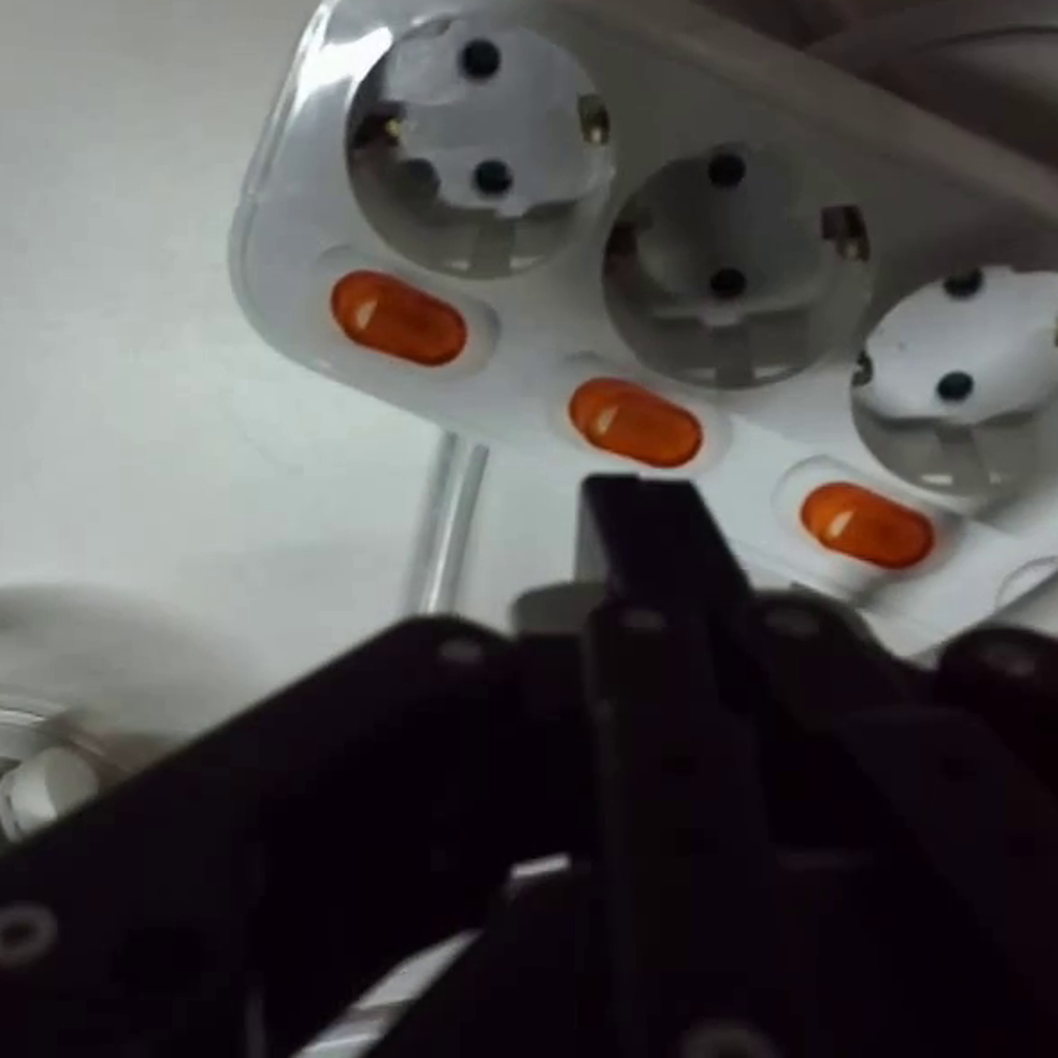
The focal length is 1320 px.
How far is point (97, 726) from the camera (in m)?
0.30
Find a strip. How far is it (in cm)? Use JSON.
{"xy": [796, 428], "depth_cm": 20.7}
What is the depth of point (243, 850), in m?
0.09
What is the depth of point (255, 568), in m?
0.28
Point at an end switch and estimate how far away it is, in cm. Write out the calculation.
Pixel: (397, 317)
Opposite edges: (330, 289), (462, 351)
Apparent size = √((462 − 330)² + (351 − 289)²) = 146 px
Real size ≈ 2.3 cm
Distance from the camera = focal length × real size / apparent size = 1320 × 2.3 / 146 = 20.8 cm
